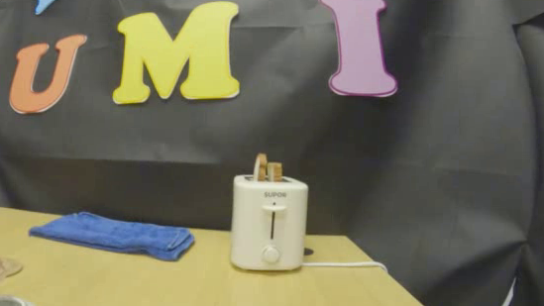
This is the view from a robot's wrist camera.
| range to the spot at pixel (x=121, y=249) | 51.6 centimeters. |
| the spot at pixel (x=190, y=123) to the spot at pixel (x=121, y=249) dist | 37.4 centimeters. |
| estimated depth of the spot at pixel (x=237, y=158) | 71.6 centimeters. |
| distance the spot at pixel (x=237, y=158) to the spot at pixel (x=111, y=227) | 33.6 centimeters. |
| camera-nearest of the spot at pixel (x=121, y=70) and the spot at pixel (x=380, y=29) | The spot at pixel (x=380, y=29). |
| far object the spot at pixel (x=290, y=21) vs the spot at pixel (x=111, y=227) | The spot at pixel (x=290, y=21). |
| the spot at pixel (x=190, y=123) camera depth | 74.0 centimeters. |
